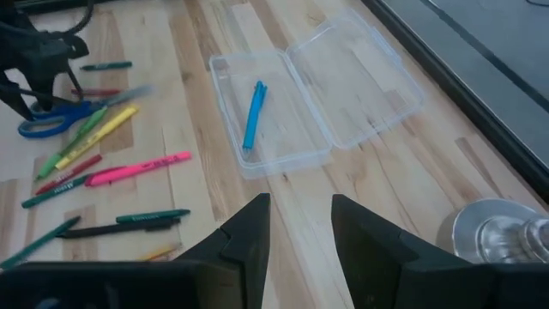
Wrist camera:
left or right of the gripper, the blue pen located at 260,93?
Left.
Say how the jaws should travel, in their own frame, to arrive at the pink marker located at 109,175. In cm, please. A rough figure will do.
Left: 23 cm, down: 10 cm, forward: 24 cm.
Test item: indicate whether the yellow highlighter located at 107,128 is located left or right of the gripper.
Left.
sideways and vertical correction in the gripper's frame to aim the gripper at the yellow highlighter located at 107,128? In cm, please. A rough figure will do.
Left: 26 cm, down: 5 cm.
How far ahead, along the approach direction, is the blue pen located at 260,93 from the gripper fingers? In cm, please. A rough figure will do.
35 cm.
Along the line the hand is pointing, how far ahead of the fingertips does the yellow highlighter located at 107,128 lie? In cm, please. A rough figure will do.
30 cm.
